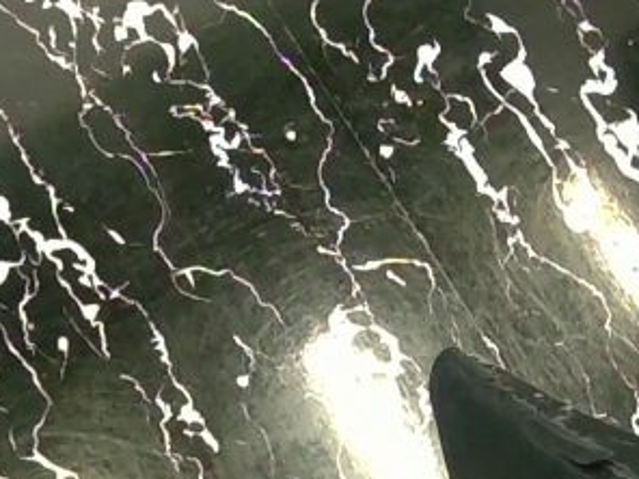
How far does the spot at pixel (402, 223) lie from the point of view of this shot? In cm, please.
43.2 cm
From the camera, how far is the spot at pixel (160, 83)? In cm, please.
42.9 cm
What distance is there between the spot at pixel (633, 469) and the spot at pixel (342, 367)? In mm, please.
323 mm
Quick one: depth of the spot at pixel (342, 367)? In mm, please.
416 mm
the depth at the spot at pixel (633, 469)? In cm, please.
9.5 cm
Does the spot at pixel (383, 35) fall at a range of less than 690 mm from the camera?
yes
